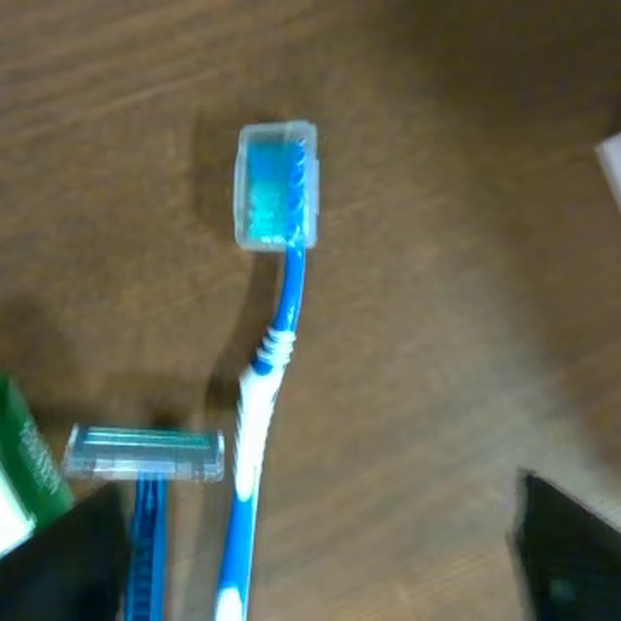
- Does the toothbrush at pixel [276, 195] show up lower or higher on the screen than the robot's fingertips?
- In the 2D image, the toothbrush at pixel [276, 195] appears higher than the robot's fingertips.
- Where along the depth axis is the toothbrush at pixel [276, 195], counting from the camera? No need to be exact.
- Looks like 6 in.
